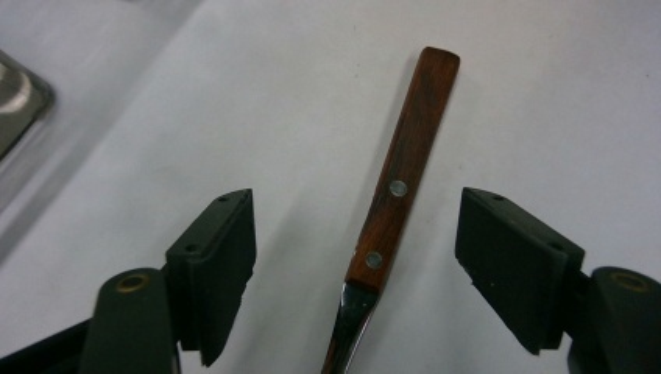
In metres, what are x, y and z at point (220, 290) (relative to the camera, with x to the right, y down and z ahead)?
(-0.023, 0.021, 0.070)

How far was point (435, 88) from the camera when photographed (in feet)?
0.433

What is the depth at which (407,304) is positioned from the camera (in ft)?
0.398

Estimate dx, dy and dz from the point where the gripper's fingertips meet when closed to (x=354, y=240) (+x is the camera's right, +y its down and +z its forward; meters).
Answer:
(-0.001, 0.012, 0.013)

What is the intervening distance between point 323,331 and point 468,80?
116 mm

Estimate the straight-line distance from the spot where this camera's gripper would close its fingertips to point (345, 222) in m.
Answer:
0.016

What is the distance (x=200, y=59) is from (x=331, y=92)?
5.7cm

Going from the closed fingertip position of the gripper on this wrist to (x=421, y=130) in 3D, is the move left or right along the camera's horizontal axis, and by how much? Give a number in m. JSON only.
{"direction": "right", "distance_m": 0.025}

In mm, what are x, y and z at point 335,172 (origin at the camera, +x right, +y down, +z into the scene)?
(2, -6, 132)

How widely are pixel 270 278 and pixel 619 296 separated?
0.098 m

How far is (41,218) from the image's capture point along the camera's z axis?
12.5 centimetres

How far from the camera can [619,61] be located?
0.480ft

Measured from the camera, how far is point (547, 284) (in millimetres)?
65

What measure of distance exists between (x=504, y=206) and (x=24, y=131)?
169 millimetres

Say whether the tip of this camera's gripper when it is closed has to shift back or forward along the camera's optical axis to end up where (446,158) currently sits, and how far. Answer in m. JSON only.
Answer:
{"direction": "forward", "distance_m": 0.021}

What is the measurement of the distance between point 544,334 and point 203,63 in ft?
0.480

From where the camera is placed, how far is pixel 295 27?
0.480 feet

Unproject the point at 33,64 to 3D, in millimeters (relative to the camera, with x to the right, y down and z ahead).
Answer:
(-123, -51, 139)

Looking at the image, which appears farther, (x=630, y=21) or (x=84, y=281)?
(x=630, y=21)

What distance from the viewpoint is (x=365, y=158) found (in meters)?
0.134

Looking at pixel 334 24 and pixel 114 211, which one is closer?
pixel 114 211

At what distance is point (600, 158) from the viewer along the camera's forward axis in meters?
0.136

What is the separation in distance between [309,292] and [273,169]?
0.158 ft

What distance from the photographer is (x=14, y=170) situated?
12.9cm
